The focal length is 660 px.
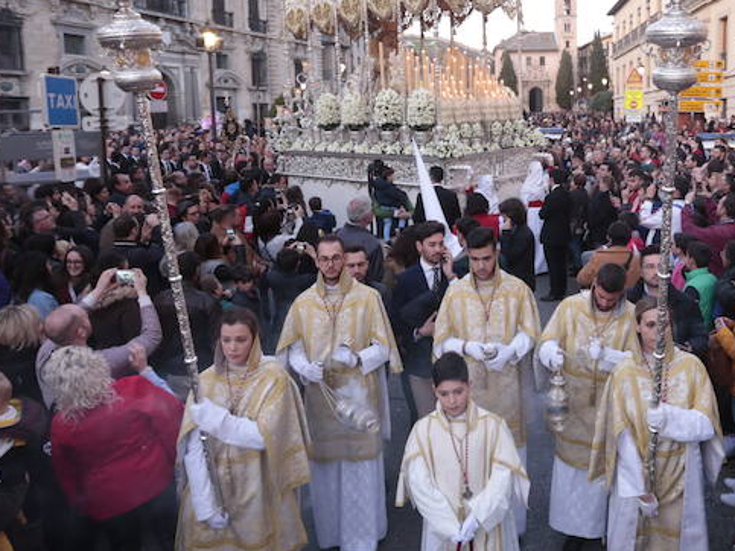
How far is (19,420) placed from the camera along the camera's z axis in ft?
11.7

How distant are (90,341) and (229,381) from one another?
1663mm

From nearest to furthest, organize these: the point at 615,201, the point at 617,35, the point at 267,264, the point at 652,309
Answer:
the point at 652,309
the point at 267,264
the point at 615,201
the point at 617,35

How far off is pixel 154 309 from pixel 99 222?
4.23 metres

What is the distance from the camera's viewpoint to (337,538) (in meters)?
4.52

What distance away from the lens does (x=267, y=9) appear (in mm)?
41585

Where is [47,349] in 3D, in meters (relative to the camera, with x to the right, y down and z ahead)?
(-1.84, 0.41, 4.29)

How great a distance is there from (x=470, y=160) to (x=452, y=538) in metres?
10.3

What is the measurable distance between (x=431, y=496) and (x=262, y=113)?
41660mm

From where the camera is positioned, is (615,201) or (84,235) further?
(615,201)

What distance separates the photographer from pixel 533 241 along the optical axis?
7265 mm

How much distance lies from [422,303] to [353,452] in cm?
117

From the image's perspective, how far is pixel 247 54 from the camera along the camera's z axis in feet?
134

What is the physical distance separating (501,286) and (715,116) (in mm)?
27247

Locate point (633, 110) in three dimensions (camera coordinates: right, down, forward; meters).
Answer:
(5.77, -3.57, 13.30)

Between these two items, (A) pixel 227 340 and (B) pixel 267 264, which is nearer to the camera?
(A) pixel 227 340

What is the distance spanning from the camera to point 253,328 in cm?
363

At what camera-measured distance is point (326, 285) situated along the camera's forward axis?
4.37 metres

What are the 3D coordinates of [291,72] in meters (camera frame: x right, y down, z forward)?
(-4.93, -13.71, 44.23)

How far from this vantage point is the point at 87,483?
11.7 feet

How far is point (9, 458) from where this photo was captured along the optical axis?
3.61m

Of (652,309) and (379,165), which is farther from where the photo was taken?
(379,165)

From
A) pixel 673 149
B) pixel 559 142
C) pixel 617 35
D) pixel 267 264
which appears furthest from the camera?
pixel 617 35
